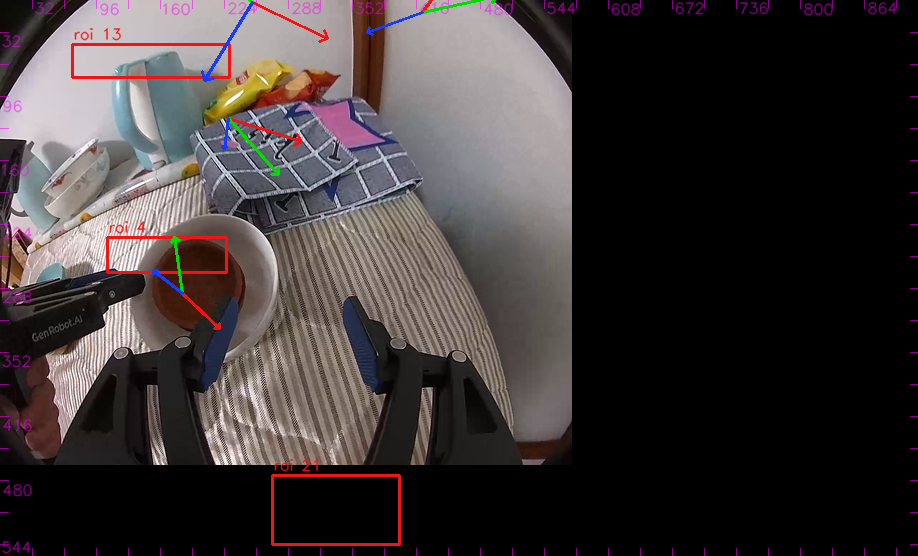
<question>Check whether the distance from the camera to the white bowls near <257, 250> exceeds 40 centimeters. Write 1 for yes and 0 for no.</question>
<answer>0</answer>
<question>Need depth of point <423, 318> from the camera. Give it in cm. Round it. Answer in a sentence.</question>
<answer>Point <423, 318> appears at a camera distance of 17 centimeters.</answer>
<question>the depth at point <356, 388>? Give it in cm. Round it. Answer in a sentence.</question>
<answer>From the viewpoint of this photo, point <356, 388> is 15 centimeters away.</answer>
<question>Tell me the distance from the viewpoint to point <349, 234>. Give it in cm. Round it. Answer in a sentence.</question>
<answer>Point <349, 234> has a depth from the camera of 23 centimeters.</answer>
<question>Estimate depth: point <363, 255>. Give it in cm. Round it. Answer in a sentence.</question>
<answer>In camera coordinates, point <363, 255> has a depth of 22 centimeters.</answer>
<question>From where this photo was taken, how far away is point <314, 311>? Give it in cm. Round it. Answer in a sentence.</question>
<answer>Point <314, 311> has a depth from the camera of 19 centimeters.</answer>
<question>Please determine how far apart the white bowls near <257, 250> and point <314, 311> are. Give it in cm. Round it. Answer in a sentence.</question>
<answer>The white bowls near <257, 250> and point <314, 311> sit about 7 centimeters from each other.</answer>
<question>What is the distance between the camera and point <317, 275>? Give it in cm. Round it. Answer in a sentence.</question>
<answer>Measured from the camera, point <317, 275> is 21 centimeters away.</answer>
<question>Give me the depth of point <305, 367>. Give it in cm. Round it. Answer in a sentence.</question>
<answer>Point <305, 367> lies at roughly 16 centimeters from the camera.</answer>
